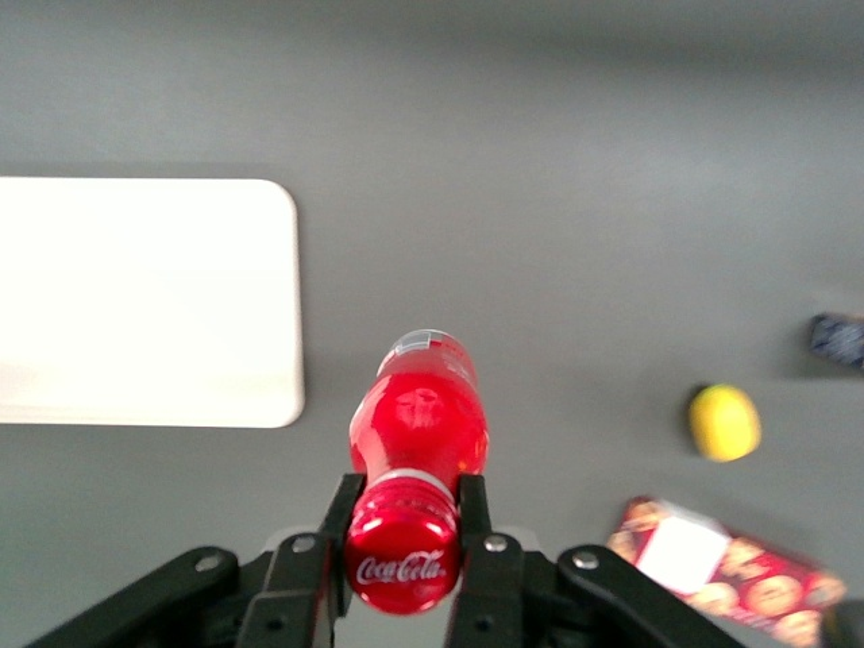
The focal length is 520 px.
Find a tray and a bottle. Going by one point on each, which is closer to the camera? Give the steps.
Tray: at (150, 304), depth ≈ 53.4 cm
Bottle: at (416, 412), depth ≈ 15.4 cm
Compare the depths: 15.4 < 53.4
Closer: bottle
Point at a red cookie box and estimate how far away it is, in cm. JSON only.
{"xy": [729, 574], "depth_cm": 53.0}
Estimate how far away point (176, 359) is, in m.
0.55
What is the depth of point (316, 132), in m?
0.51
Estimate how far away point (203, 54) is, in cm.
49.9
